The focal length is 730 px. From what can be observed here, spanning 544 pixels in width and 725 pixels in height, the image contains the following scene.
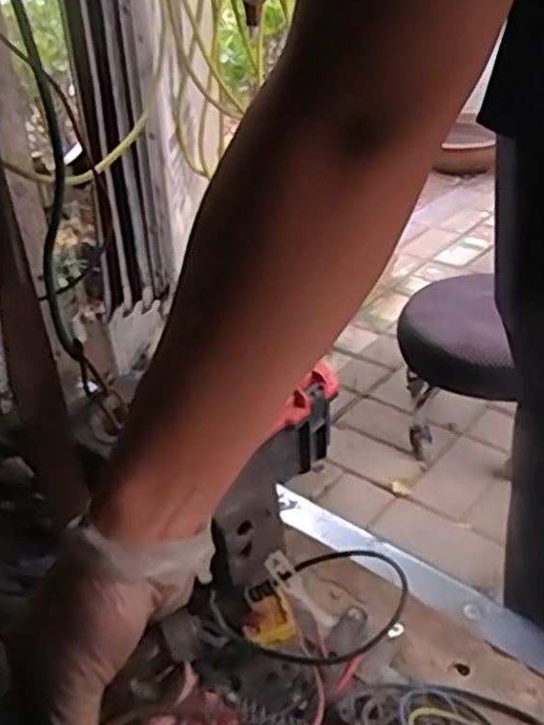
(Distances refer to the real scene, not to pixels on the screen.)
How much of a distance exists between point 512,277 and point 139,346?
3.255 ft

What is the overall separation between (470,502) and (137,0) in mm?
809

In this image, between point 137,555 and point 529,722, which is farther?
point 529,722

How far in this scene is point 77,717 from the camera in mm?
346

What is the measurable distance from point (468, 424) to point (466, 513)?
0.696ft

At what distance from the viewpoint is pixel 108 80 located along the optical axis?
0.839 metres

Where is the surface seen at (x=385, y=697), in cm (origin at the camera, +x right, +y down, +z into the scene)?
(8.0, 23.2, 51.5)

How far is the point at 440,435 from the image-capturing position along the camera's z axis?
121.0 cm

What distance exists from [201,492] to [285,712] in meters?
0.237

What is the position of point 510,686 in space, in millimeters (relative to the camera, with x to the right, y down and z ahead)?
(174, 234, 527)

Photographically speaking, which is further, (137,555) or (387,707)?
(387,707)

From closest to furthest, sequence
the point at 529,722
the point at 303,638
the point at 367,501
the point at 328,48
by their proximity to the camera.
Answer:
the point at 328,48 < the point at 529,722 < the point at 303,638 < the point at 367,501

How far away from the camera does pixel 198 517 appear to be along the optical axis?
365 mm

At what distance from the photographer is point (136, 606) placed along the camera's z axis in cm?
35.3

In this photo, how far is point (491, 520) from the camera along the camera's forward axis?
1.060m

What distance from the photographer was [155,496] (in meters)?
0.348

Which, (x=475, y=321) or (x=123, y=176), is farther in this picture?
(x=475, y=321)

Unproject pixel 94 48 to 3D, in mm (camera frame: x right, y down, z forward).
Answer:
(-194, -351, 826)

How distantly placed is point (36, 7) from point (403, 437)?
1.868m

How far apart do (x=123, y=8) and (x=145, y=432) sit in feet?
2.043

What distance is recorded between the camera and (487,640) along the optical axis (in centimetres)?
55.8

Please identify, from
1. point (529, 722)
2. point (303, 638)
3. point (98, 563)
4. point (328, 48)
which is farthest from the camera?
point (303, 638)

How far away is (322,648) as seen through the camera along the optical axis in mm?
564
